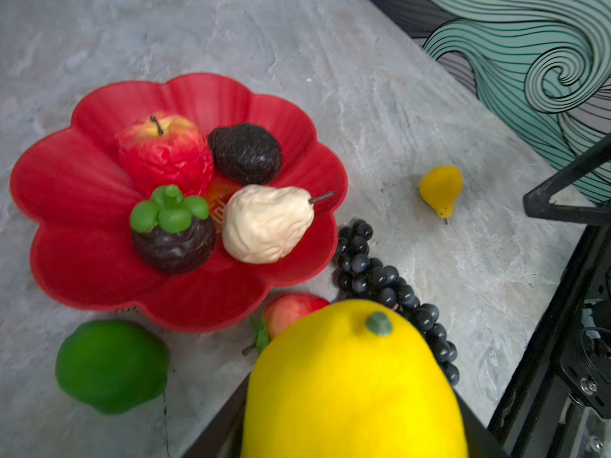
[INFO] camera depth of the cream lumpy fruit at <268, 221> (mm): 202
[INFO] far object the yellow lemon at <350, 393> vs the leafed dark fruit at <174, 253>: leafed dark fruit
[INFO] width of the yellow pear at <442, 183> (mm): 49
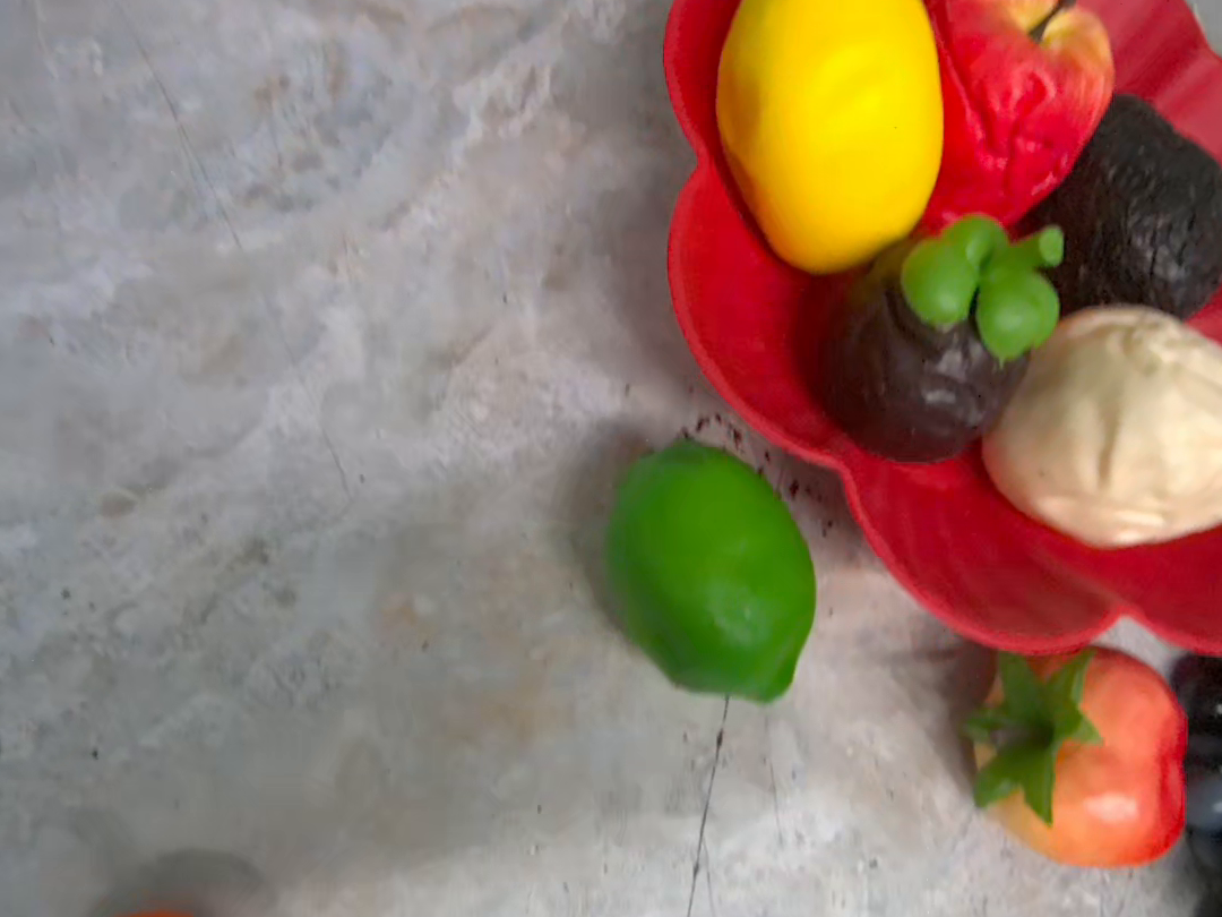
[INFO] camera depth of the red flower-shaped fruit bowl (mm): 216
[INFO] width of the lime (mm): 52
